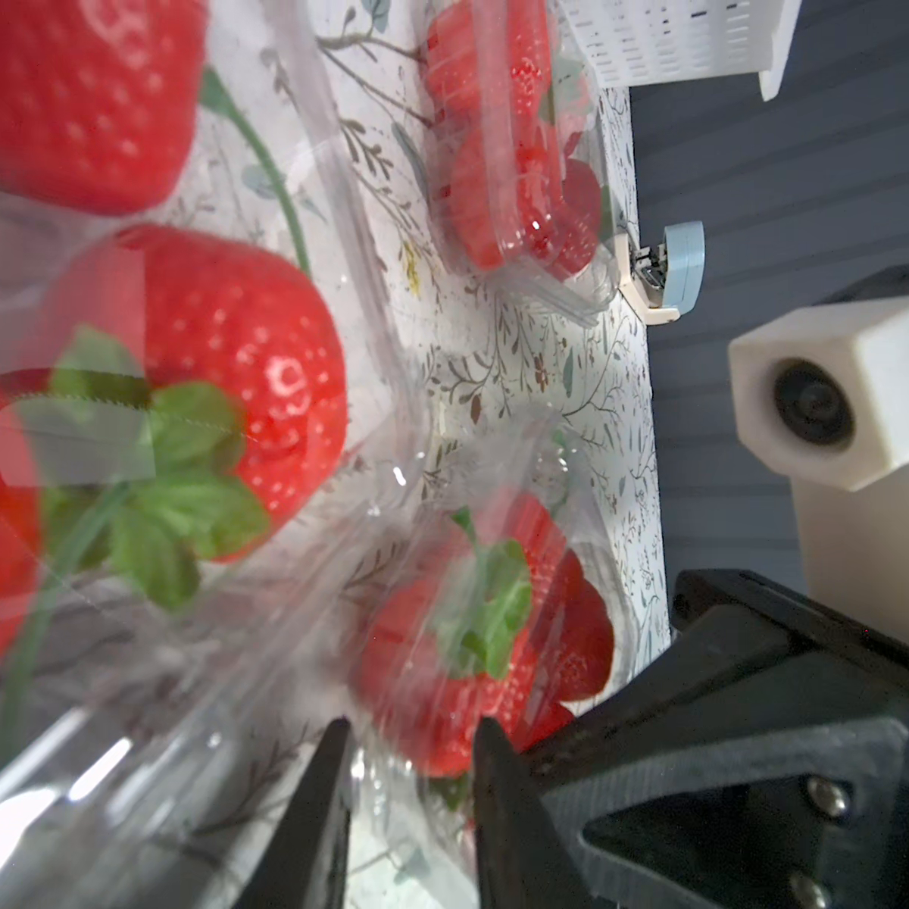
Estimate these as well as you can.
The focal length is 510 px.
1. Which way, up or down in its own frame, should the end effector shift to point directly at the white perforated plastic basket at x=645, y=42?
up
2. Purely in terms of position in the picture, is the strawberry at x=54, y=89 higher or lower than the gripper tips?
higher
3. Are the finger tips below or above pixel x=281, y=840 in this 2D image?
above
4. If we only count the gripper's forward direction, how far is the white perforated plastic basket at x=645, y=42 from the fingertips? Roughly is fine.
24 centimeters
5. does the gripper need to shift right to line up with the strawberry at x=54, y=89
no
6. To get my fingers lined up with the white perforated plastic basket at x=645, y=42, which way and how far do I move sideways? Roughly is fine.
11 centimeters to the right
